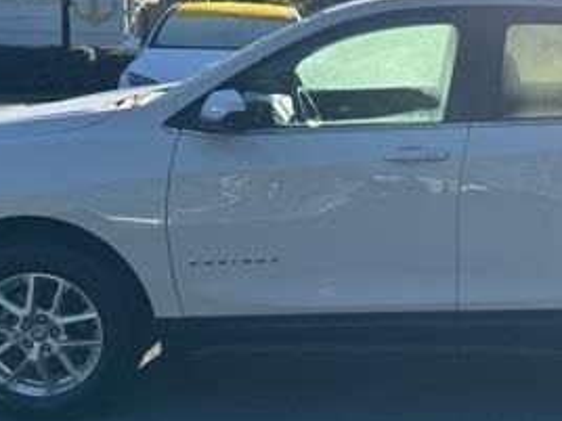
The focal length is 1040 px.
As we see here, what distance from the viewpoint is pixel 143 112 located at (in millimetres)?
4244

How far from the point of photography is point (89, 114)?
4.37 meters

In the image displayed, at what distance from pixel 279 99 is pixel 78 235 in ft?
3.28

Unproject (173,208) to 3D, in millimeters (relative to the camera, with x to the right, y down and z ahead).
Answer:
(-414, -12, 4178)

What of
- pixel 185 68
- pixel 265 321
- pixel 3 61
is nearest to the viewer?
pixel 265 321

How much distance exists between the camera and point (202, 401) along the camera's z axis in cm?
468

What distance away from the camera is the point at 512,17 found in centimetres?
415

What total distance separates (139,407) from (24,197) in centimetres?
105

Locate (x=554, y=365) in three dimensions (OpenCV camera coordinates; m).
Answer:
(1.33, 0.76, 4.97)

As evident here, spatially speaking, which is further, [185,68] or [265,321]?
[185,68]

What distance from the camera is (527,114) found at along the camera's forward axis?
4055 millimetres

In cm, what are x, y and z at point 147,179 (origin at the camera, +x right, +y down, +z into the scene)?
(-51, -13, 417)

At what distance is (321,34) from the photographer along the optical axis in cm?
426

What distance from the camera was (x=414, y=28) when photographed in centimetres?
429

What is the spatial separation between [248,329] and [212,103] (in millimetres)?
926

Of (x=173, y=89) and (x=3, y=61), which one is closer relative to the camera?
(x=173, y=89)

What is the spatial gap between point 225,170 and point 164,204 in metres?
0.27

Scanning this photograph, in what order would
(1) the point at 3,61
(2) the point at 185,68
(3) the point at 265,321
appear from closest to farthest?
1. (3) the point at 265,321
2. (2) the point at 185,68
3. (1) the point at 3,61

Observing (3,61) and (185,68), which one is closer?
(185,68)

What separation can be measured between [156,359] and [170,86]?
1417 mm

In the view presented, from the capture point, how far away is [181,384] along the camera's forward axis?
4898 mm

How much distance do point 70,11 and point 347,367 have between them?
1867cm

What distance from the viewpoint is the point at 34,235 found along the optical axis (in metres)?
4.34
